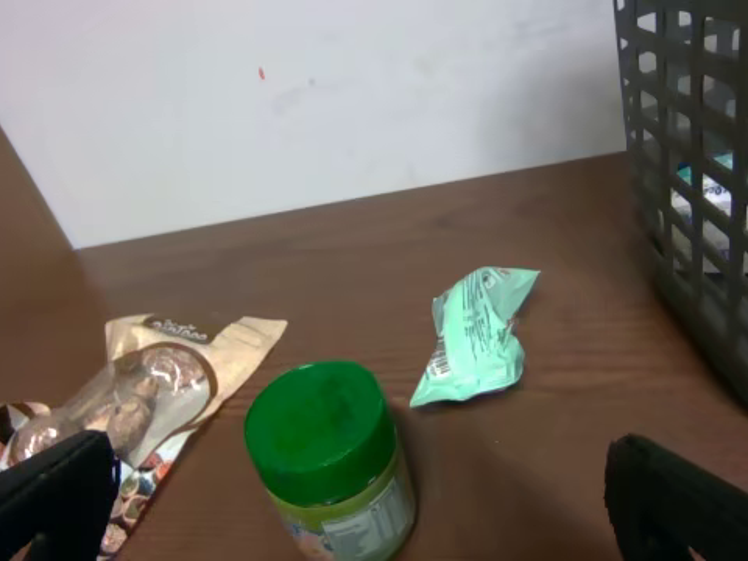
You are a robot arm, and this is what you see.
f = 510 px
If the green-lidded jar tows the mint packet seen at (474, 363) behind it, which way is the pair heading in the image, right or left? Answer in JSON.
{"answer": "left"}

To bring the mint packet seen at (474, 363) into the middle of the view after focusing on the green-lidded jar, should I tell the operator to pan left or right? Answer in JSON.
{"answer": "right"}

